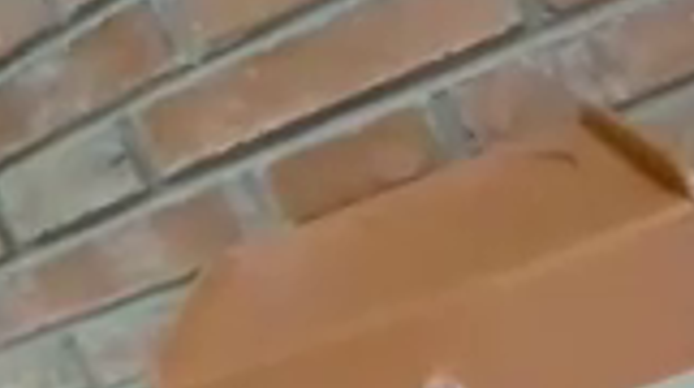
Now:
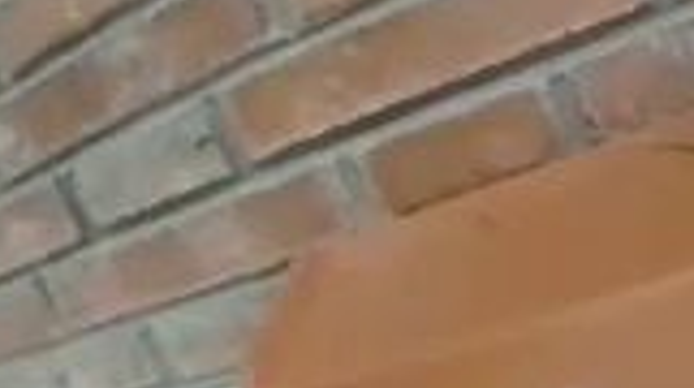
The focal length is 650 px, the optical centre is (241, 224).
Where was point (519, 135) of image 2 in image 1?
[405, 147]
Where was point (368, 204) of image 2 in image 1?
[269, 214]
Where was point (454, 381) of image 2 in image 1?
[335, 367]
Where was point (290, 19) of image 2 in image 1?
[194, 45]
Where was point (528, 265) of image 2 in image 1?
[403, 263]
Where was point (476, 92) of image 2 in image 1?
[364, 109]
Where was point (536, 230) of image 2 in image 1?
[415, 232]
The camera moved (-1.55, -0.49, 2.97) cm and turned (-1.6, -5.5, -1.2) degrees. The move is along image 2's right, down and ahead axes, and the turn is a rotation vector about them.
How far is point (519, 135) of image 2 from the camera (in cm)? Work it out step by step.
In image 1: (405, 147)
Lens distortion: too large to triangulate
Depth by eye ≈ 32.5 cm
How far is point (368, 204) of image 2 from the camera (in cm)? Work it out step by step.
In image 1: (269, 214)
Lens distortion: small
With the camera's turn undone = (269, 214) rotated by (1.6, 5.5, 1.2) degrees = (332, 197)
Shift in x = 332 - 368 = -36 px
Pixels from centre = 332 - 241 = 91 px
Depth = (focal length * move right - pixels from centre * move ahead) / shift = (650 * (-1.55) - 91 * 2.97) / (-36) = (-1007.5 - 270.27) / (-36) = -1277.77 / (-36) = 35.5 cm
